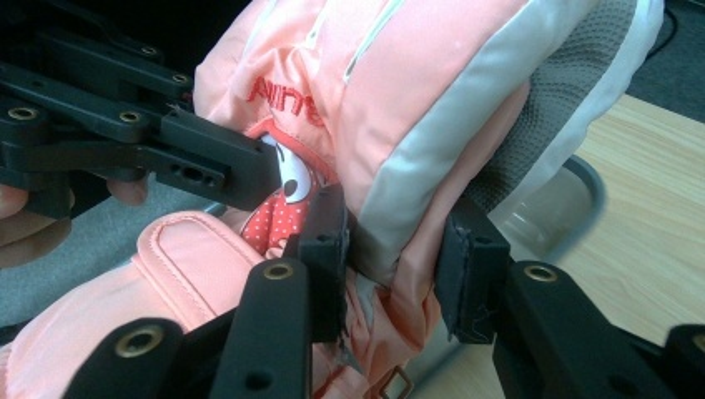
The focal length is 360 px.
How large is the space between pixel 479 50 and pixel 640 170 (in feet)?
1.126

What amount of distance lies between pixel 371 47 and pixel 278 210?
4.5 centimetres

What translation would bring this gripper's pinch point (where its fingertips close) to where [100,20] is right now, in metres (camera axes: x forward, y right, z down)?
(0.027, -0.106, -0.076)

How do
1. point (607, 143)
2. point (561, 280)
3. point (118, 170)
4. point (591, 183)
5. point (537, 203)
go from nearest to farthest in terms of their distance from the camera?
point (561, 280) < point (118, 170) < point (591, 183) < point (537, 203) < point (607, 143)

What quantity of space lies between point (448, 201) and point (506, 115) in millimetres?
22

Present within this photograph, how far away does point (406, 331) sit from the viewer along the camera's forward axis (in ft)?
0.327

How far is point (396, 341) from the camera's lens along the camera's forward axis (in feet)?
0.313

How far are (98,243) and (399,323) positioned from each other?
1465 millimetres

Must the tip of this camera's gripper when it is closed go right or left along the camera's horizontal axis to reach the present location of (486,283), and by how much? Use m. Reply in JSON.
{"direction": "right", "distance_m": 0.018}

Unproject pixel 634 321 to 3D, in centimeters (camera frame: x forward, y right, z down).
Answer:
(25.0, 19.7, 8.6)

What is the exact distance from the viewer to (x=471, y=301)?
72 millimetres

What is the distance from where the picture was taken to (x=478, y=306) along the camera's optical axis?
0.238 ft

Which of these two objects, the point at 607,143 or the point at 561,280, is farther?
the point at 607,143

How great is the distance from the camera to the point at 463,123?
6.9 centimetres

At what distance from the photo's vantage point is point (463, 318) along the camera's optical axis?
0.243ft

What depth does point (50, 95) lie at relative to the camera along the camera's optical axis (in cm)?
9.7

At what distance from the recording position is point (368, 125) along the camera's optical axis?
7.8 centimetres

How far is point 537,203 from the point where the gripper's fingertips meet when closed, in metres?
0.221

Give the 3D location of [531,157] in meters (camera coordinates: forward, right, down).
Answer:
(0.091, 0.045, -0.011)

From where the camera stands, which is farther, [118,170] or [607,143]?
[607,143]

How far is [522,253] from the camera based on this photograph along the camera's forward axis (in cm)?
29.1

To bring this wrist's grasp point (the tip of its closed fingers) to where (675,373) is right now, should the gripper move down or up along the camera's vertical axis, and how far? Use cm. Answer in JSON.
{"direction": "down", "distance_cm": 2.0}

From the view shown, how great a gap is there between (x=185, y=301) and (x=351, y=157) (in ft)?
0.159

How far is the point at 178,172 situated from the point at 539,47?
8.7cm

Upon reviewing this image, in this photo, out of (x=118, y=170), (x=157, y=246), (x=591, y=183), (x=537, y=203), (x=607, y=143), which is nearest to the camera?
(x=157, y=246)

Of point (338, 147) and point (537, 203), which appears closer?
point (338, 147)

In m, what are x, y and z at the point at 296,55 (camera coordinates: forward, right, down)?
(0.094, -0.014, -0.038)
